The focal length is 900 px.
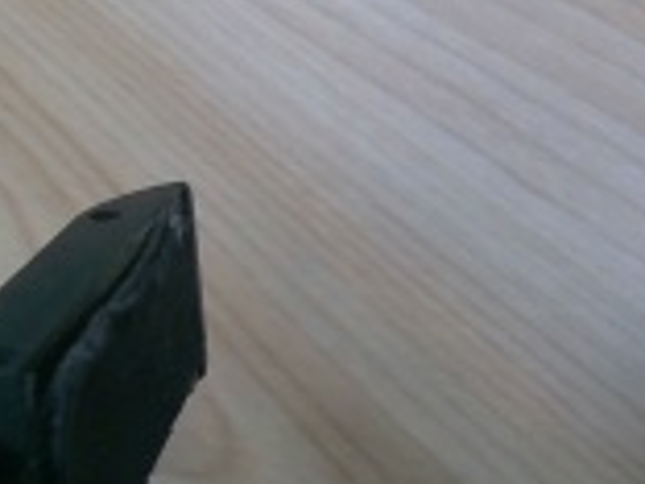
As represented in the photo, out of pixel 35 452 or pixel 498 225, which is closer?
pixel 35 452

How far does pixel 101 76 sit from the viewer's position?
0.145m

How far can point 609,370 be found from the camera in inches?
4.70

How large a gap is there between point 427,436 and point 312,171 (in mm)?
42

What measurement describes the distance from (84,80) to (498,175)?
6.6cm

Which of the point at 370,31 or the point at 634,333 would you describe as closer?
the point at 634,333

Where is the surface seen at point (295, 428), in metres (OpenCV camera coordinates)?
(-0.003, 0.024, 0.123)

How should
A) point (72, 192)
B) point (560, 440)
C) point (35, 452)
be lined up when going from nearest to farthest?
point (35, 452) → point (560, 440) → point (72, 192)

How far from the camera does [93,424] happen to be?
0.069m

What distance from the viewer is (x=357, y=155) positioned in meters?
0.135

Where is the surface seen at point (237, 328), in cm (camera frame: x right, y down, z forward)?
(-1.1, 1.2, 12.9)

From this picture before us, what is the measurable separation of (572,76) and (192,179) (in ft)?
0.196

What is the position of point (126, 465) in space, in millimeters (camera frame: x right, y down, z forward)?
(-15, 17, 75)

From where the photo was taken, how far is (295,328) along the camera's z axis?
5.02 inches

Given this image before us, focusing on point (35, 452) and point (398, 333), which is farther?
point (398, 333)

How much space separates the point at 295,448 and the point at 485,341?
0.029 metres

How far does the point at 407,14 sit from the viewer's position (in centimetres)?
14.2

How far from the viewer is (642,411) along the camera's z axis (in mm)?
117

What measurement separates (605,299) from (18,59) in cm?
9.8

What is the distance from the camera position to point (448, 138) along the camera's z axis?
0.134m

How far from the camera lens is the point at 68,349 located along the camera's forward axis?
0.068 meters

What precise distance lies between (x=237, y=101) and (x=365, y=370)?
0.046 metres

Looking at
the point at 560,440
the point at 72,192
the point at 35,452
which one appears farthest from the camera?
the point at 72,192
